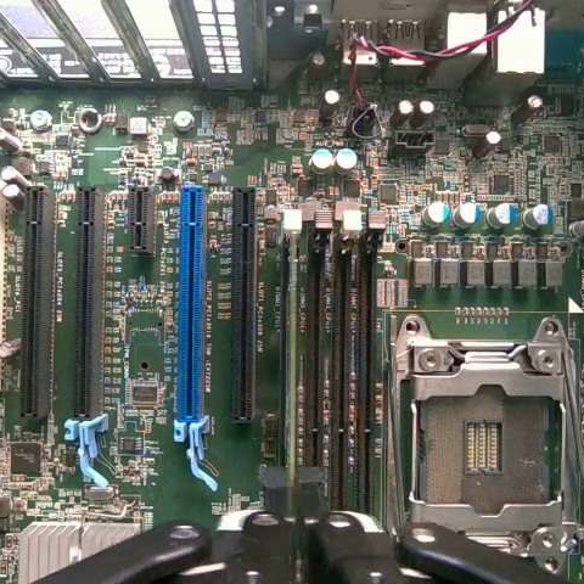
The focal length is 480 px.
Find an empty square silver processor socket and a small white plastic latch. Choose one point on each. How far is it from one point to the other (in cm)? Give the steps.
Empty square silver processor socket: pixel (488, 426), depth ≈ 19.1 cm
Small white plastic latch: pixel (292, 219), depth ≈ 17.5 cm
Offset across the image ≈ 11.3 cm
Depth offset = 19.1 - 17.5 = 1.6 cm
Total distance = √(offset across the image² + depth offset²) = √(11.3² + 1.6²) = 11.4 cm
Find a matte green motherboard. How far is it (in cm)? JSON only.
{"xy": [147, 341], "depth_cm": 19.3}
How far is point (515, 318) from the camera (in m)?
0.193
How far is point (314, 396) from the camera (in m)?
0.191
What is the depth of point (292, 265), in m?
0.184
